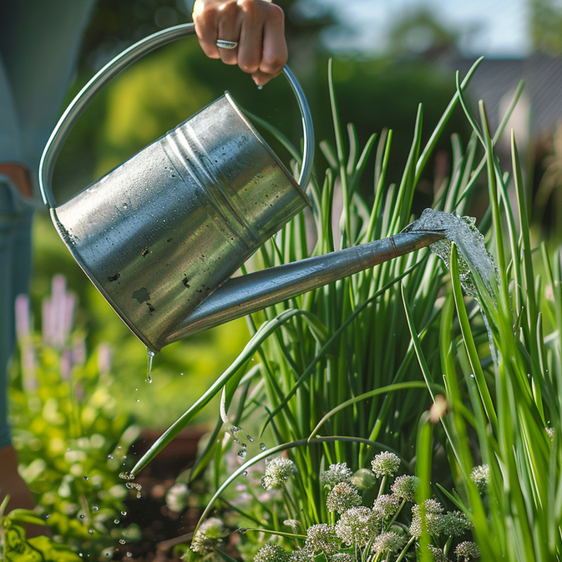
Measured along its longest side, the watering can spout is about 0.273 m.
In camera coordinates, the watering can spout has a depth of 0.689 m.
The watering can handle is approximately 0.241 m in width.
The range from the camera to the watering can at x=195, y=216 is 0.693 m.
